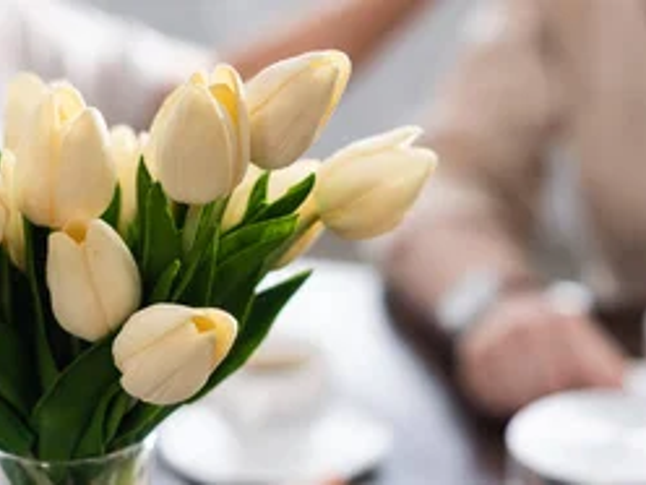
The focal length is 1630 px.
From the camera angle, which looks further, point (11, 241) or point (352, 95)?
point (352, 95)

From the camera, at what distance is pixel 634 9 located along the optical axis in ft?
5.43

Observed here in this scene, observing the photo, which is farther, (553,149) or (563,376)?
(553,149)

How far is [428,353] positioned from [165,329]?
0.79 metres

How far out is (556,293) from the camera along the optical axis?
145cm

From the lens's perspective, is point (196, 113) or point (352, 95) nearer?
point (196, 113)

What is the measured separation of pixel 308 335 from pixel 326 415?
0.07m

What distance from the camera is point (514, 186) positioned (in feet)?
5.60

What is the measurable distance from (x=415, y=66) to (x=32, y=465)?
91.5 inches

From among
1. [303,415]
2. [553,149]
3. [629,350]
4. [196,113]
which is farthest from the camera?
[553,149]

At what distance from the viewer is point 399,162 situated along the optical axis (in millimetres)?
637

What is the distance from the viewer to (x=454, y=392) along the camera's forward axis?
1.25m

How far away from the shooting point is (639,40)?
65.5 inches

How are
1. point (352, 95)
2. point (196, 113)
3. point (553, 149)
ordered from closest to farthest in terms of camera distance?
point (196, 113), point (553, 149), point (352, 95)

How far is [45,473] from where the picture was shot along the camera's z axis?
64 cm

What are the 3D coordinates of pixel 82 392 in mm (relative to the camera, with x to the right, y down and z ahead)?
(-92, 57, 620)

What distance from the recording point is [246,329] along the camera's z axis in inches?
26.2

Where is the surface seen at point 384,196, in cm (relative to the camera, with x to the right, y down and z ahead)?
(2, -2, 64)

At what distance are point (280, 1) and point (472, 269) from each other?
1.51m

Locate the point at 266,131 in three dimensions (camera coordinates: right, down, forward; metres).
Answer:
(-0.02, -0.04, 0.60)

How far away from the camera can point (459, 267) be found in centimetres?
146

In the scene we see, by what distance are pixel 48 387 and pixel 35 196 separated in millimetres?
86

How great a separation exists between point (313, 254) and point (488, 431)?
64.1 inches
